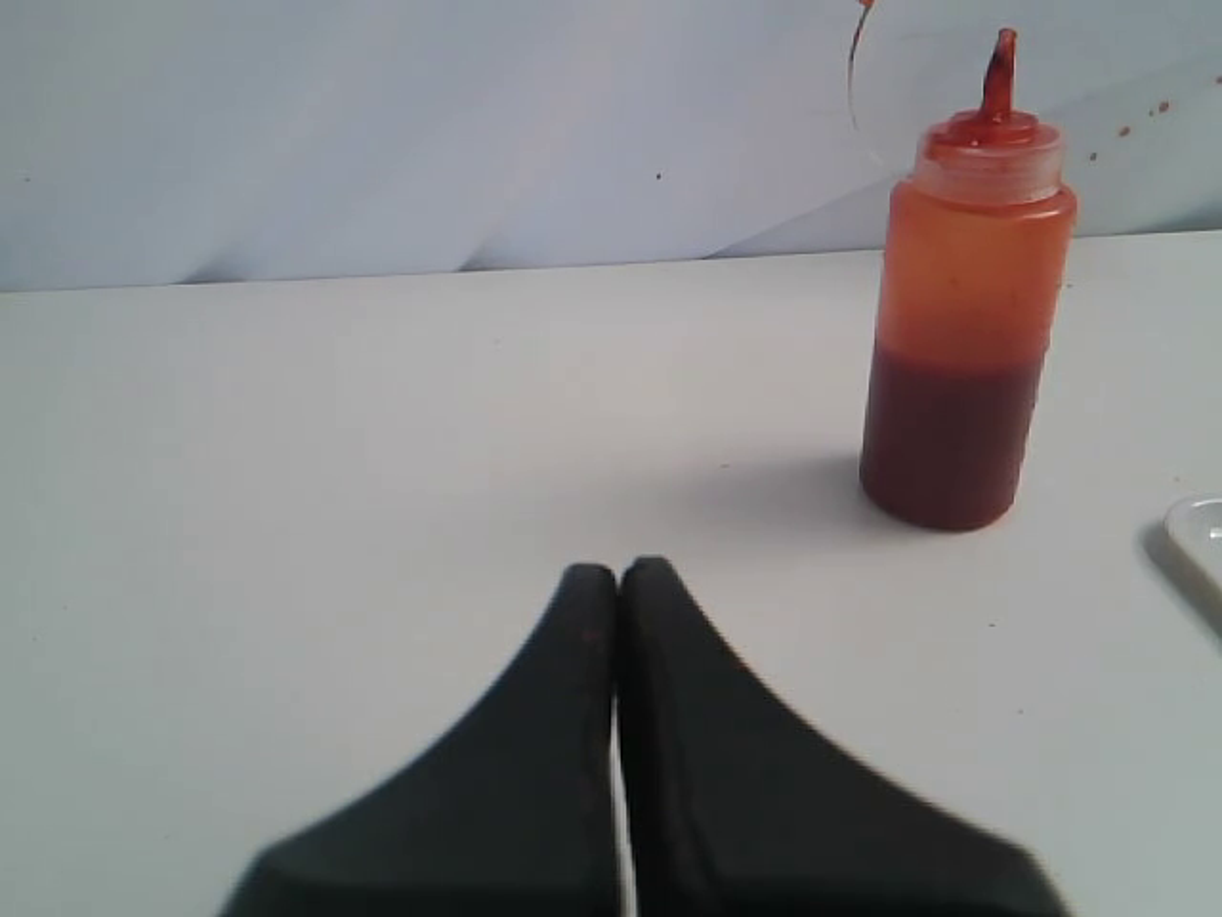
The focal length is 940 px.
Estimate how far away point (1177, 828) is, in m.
0.300
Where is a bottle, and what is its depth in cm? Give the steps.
Pixel: (965, 308)
Edges: (914, 524), (1015, 63)
Size in pixels = √((1015 - 914)² + (524 - 63)²) = 472 px
Real size ≈ 19.9 cm
Distance from the camera = focal length × real size / size in pixels = 940 × 19.9 / 472 = 39.6 cm
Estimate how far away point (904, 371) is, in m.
0.405
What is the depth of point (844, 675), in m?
0.359
